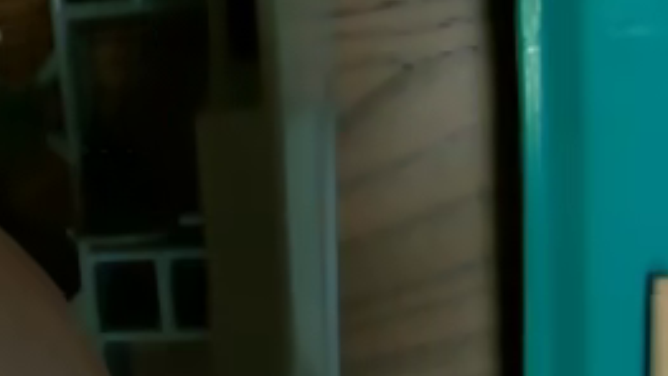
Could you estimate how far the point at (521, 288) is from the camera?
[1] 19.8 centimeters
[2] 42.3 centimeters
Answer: 1
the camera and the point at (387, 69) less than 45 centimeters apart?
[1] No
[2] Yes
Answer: 2
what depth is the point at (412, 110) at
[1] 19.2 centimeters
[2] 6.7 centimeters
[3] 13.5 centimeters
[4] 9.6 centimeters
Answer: 1
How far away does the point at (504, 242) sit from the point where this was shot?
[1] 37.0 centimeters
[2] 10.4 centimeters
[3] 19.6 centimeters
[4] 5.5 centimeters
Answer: 3
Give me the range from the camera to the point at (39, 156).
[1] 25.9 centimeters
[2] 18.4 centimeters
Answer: 2
